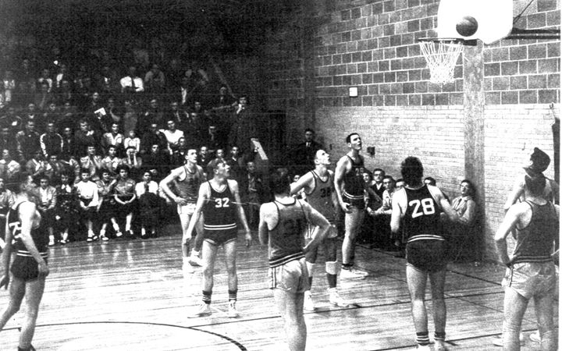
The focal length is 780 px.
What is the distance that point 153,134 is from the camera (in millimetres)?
17750

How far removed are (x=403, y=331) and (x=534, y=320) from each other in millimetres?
1667

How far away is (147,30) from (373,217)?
30.9ft

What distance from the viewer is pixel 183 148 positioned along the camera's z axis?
17.7m

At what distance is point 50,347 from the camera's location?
27.3 feet

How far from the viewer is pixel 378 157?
16.2m

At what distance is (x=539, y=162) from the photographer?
21.5 ft

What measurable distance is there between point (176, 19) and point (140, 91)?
2.88 m

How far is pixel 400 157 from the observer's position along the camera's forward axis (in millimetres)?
15570

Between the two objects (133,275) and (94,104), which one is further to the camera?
(94,104)

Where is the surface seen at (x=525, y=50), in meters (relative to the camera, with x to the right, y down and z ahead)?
(3.78, -1.94, 12.03)

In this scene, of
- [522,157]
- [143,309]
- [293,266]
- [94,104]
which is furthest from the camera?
[94,104]

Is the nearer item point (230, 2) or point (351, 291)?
point (351, 291)

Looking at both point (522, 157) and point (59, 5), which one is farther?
point (59, 5)

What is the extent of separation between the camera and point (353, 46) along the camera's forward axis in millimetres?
16953

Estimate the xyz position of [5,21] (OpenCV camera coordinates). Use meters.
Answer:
(-7.00, -3.91, 19.75)

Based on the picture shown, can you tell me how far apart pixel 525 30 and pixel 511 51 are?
5405 mm

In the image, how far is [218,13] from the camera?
21375 millimetres

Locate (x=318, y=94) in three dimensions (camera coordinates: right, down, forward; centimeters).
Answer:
(91, -194, 1866)

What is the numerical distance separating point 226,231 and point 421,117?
668 cm

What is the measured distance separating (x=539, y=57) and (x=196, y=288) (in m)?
6.19

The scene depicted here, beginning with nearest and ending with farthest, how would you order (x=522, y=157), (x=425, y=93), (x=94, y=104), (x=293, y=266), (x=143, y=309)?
(x=293, y=266) → (x=143, y=309) → (x=522, y=157) → (x=425, y=93) → (x=94, y=104)

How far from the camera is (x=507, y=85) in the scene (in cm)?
1245
